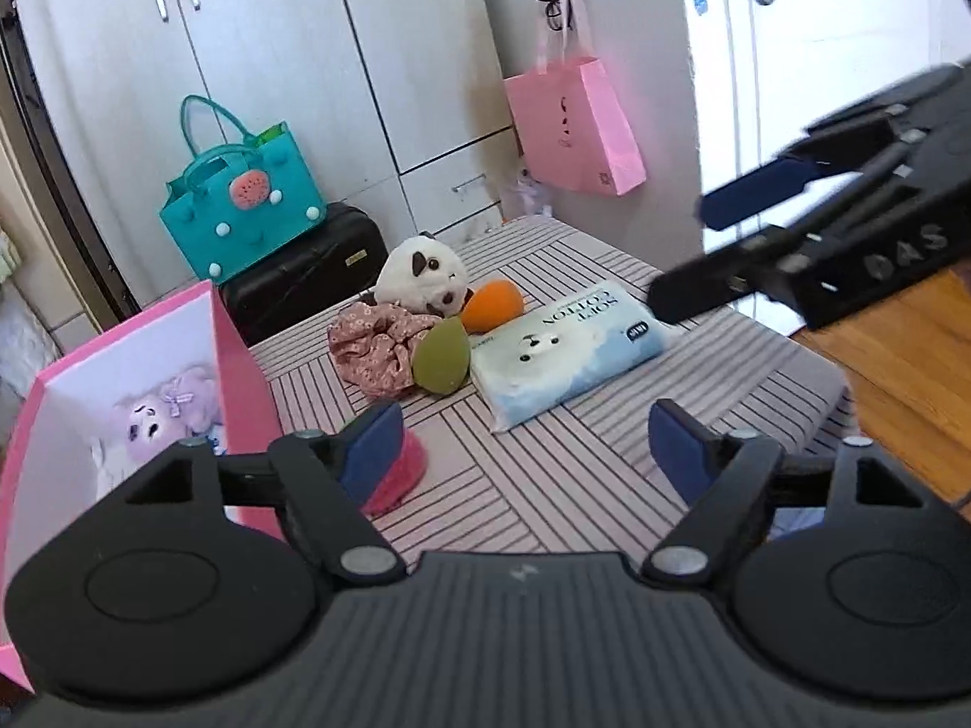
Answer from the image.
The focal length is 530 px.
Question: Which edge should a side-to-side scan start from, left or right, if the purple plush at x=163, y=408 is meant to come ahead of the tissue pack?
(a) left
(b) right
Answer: a

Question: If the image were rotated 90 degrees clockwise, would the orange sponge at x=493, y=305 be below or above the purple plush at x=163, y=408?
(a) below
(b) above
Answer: a

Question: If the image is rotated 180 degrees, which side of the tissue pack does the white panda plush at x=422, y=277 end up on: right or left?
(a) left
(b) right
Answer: b

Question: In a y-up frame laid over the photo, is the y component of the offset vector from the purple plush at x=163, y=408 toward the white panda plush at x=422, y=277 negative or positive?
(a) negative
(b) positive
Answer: b

